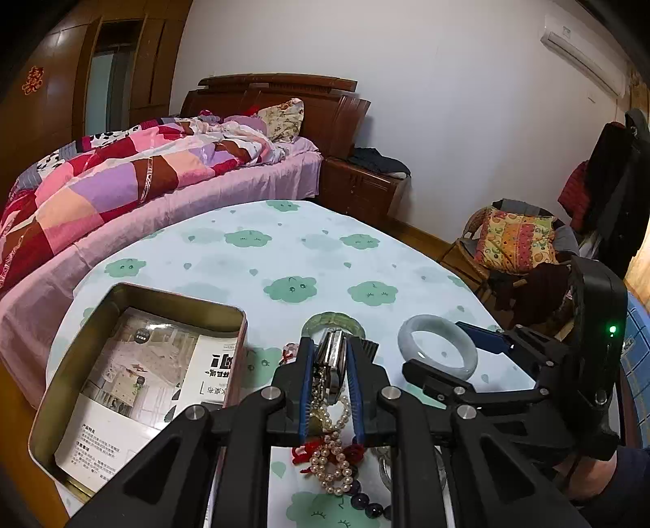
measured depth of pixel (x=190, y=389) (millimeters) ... 176
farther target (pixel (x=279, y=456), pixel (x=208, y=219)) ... pixel (x=208, y=219)
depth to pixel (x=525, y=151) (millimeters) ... 1194
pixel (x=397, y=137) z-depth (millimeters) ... 1587
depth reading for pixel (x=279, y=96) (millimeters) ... 1564
